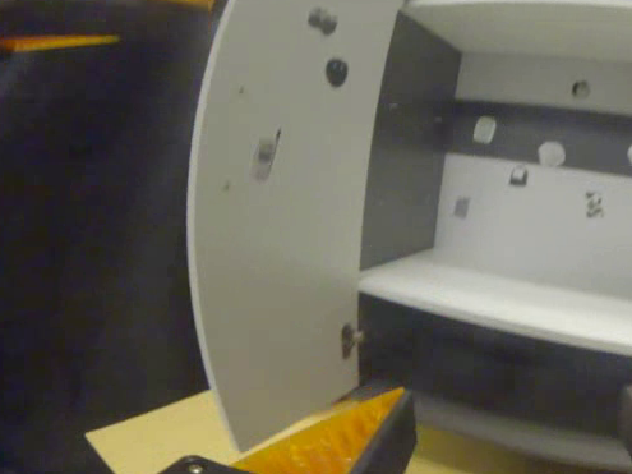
Say the depth of the point at [194, 194]. I need it in mm.
349
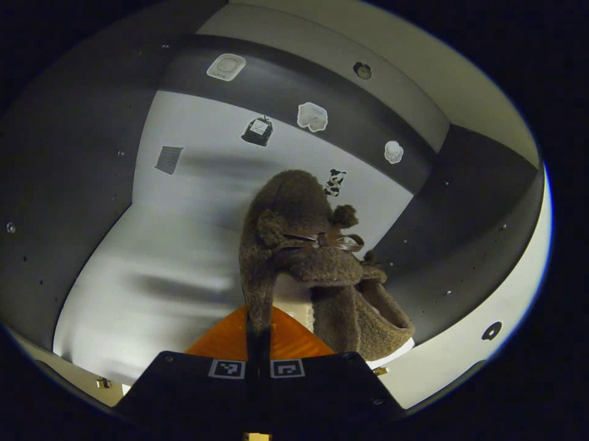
Say the depth of the point at [210, 205]. I need it in mm.
265
